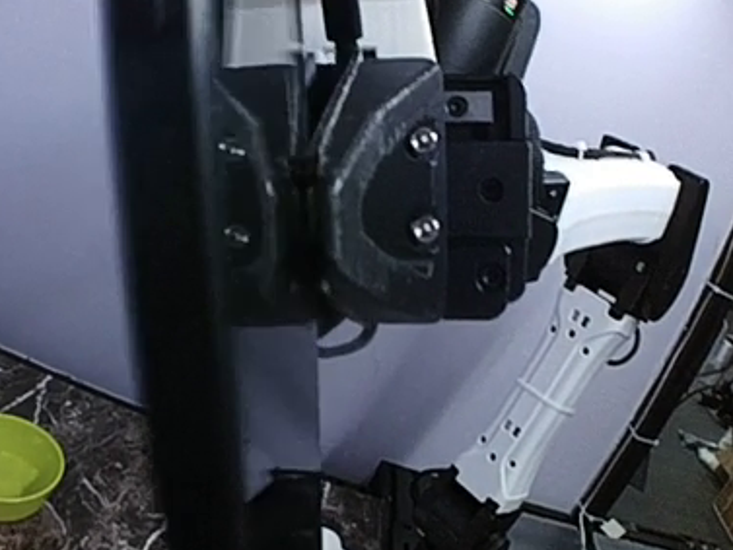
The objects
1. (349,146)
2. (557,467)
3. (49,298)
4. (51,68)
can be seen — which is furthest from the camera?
(557,467)

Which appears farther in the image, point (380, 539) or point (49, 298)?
point (49, 298)

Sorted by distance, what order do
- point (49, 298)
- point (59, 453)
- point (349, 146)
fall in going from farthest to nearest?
point (49, 298), point (59, 453), point (349, 146)

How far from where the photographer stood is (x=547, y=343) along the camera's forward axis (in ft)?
1.755

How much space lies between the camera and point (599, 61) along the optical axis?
2.174 feet

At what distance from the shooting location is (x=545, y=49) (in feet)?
2.170

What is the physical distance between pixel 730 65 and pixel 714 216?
0.567 feet

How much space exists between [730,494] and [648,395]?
2.583m

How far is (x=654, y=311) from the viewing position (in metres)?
0.486

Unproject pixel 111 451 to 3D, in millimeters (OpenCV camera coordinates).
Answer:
(-257, 184, 633)

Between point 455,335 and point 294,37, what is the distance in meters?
0.614

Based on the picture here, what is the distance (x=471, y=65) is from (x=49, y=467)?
1.604ft

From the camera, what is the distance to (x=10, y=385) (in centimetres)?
65.0

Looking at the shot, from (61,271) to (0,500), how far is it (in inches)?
14.33

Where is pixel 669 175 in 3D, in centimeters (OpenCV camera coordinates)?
(22.1, -6.9, 44.8)

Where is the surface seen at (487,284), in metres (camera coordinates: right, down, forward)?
(0.033, 0.003, 0.184)

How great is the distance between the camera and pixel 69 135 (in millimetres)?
698

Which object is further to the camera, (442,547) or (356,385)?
(356,385)

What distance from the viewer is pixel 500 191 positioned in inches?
7.41

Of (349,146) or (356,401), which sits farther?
(356,401)

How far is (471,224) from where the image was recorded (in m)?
0.187

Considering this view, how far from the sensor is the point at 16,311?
30.13 inches

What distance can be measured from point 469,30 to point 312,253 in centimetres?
16.3
